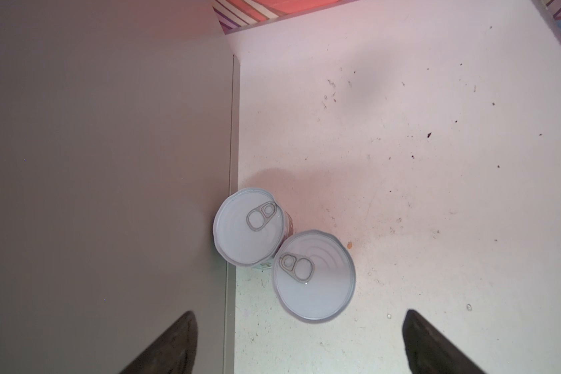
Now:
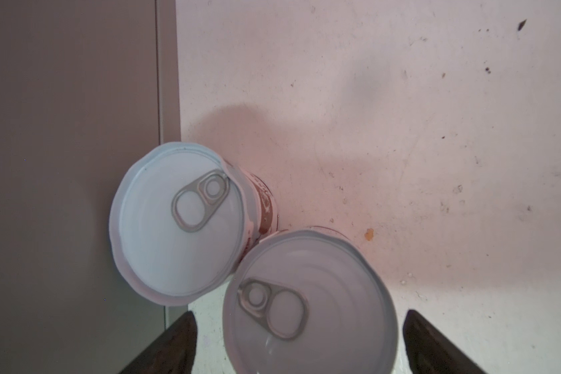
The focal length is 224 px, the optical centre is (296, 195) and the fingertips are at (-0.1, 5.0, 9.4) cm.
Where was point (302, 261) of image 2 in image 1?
[312, 245]
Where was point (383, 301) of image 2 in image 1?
[350, 266]
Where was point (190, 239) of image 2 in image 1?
[255, 234]
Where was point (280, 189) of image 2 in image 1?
[297, 217]
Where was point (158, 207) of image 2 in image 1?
[239, 219]
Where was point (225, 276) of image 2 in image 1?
[272, 254]
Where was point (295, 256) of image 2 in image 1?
[308, 242]
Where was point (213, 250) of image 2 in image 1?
[266, 240]
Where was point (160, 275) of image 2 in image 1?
[237, 253]
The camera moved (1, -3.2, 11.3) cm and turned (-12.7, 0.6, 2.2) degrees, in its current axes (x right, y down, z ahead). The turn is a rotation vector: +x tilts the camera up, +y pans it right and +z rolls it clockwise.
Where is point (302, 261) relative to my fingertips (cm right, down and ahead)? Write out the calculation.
In image 1: (312, 245)
Lens distortion: small
Without the rotation = (312, 245) rotated by (12.7, -0.6, -2.2) degrees = (310, 194)
Shift in y = 194 − 261 = -67 px
Pixels from centre = 194 − 195 = -1 px
Depth = (focal length × move down − pixels from centre × move ahead) / shift = (224 × (-3.2) − (-1) × 11.3) / (-67) = (-716.8 − (-11.3)) / (-67) = -705.5 / (-67) = 10.5 cm
Right of the camera ≈ 0.3 cm
Down from the camera ≈ 2.9 cm
Offset = (right, down, depth) − fingertips = (0.3, 2.9, 10.5) − (-0.1, 5.0, 9.4) = (0.4, -2.1, 1.1) cm
Between the fingers? no
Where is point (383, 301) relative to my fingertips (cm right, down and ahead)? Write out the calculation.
In image 1: (350, 266)
Lens distortion: small
Without the rotation = (350, 266) rotated by (12.7, -0.6, -2.2) degrees = (347, 212)
Shift in y = 212 − 301 = -89 px
Pixels from centre = 212 − 195 = 17 px
Depth = (focal length × move down − pixels from centre × move ahead) / shift = (224 × (-3.2) − 17 × 11.3) / (-89) = (-716.8 − 192.1) / (-89) = -908.9 / (-89) = 10.2 cm
Right of the camera ≈ 4.0 cm
Down from the camera ≈ 4.6 cm
Offset = (right, down, depth) − fingertips = (4.0, 4.6, 10.2) − (-0.1, 5.0, 9.4) = (4.1, -0.4, 0.8) cm
Between the fingers? maybe
